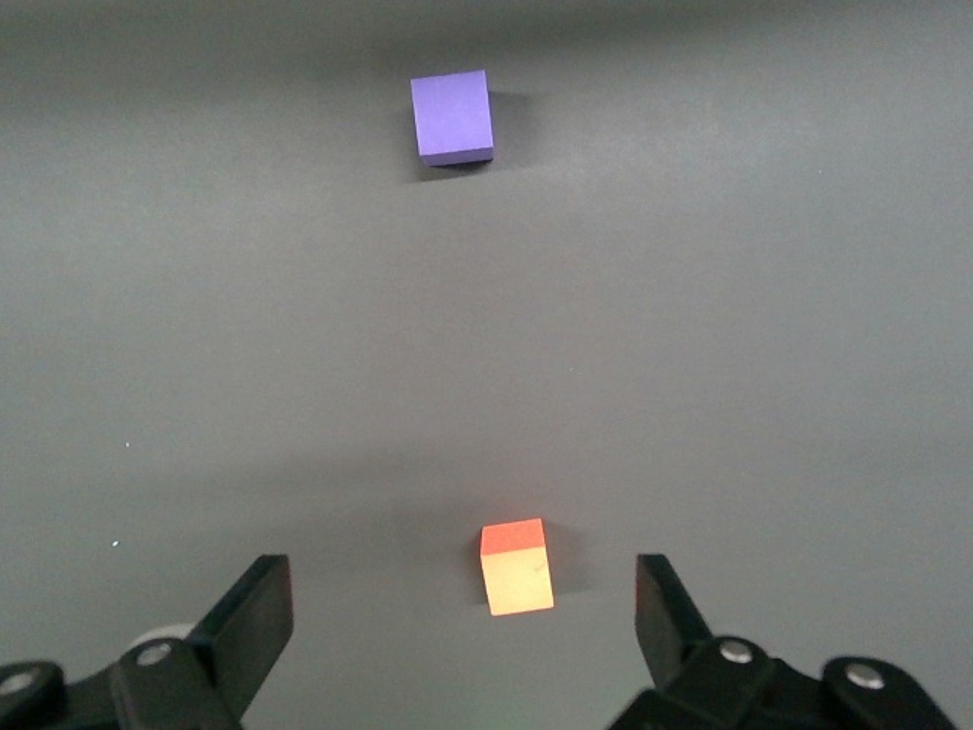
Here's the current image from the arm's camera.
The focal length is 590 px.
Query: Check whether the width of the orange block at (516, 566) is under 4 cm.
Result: No.
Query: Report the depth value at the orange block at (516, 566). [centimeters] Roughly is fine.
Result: 54 cm from the camera.
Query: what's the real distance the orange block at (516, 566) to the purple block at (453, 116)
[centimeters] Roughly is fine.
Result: About 39 cm apart.
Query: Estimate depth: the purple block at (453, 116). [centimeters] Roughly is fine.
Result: It's roughly 47 cm from the lens.
